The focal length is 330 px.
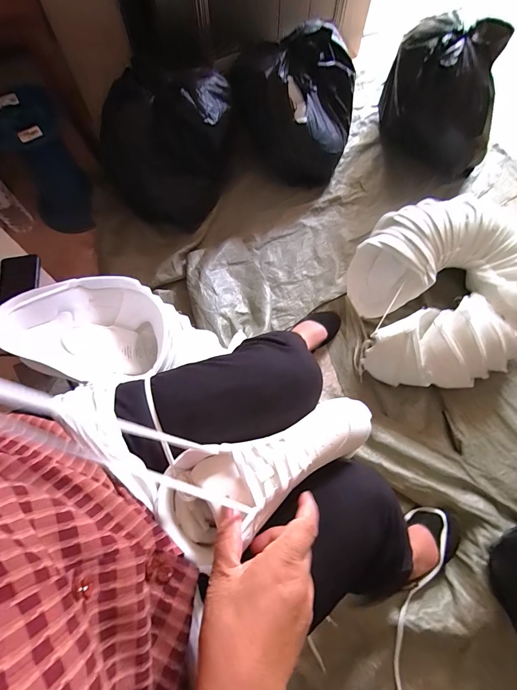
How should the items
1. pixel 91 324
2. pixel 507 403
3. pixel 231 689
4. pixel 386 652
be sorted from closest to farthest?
pixel 231 689
pixel 91 324
pixel 386 652
pixel 507 403

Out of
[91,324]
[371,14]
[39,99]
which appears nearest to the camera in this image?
[91,324]

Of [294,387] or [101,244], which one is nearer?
[294,387]

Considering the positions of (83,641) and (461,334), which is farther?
(461,334)

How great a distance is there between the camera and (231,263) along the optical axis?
37.86 inches

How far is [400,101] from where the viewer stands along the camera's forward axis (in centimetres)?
97.6

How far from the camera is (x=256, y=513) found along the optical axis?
0.305 metres

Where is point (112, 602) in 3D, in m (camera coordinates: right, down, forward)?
(-0.103, 0.182, 0.237)

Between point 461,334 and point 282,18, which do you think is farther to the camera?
point 282,18

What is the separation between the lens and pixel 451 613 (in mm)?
659

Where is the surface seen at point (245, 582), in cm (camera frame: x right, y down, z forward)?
(-1.0, 17.9, 25.2)

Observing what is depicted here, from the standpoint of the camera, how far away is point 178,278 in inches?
37.16

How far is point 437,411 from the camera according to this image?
826 mm

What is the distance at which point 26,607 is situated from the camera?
0.169 meters

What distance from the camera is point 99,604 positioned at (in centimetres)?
23.3

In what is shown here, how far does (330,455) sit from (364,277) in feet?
2.258

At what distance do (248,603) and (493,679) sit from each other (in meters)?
0.759

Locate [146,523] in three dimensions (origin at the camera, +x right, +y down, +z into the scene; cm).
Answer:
(-9.8, 15.6, 29.3)

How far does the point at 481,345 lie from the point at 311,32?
937 mm

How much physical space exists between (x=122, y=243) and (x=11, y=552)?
971mm

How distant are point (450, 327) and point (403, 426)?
10.29 inches

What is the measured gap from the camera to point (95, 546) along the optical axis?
0.814 feet

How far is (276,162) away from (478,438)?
0.960 m
